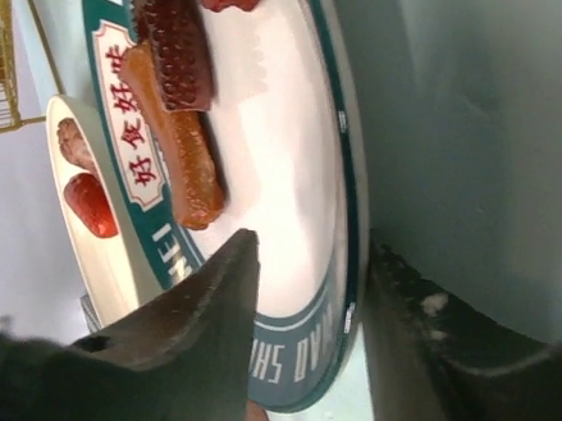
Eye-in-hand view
Q: Tell me the distance from the viewpoint to the surface at (95, 24). Use mm. Digits only.
A: 238
Q: What is the depth value of the surface at (197, 23) in mm? Digits only.
A: 175
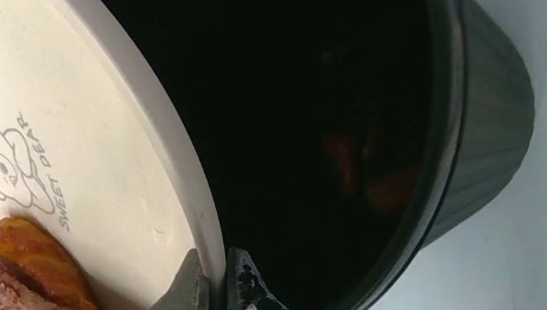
Q: Tell me the distance from the viewpoint to the surface at (90, 227). Use mm. Digits only.
A: 167
Q: What is the depth value of the surface at (458, 119) in mm? Digits only.
A: 169
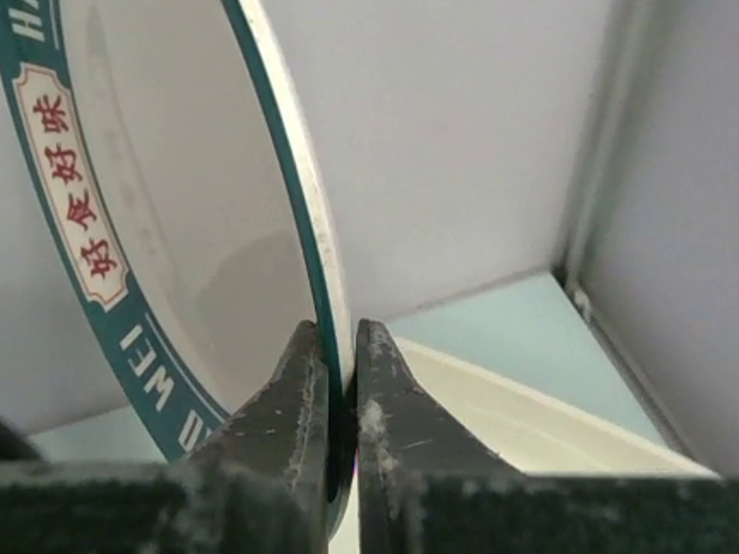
Q: Tell me the distance from the viewpoint to the surface at (195, 178). Use mm. Digits only.
A: 192
Q: What is the depth value of the surface at (295, 464) in mm? Digits only.
A: 81
